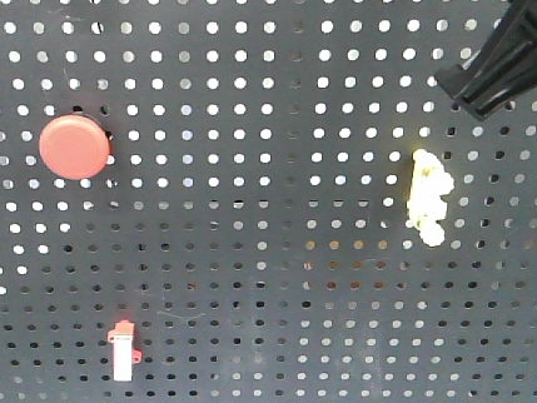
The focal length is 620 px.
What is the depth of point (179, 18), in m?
0.338
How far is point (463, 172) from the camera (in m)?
0.384
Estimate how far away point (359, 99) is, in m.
0.359
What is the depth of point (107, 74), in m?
0.350
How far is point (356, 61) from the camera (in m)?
0.349
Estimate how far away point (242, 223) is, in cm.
39.5
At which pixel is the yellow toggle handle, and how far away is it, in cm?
(433, 180), 34.4 cm
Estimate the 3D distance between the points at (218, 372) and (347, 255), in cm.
13.0
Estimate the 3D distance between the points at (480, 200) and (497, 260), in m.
0.048
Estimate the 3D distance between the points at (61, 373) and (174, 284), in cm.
11.4
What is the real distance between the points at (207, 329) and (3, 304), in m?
0.141
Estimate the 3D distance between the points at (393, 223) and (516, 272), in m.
0.095
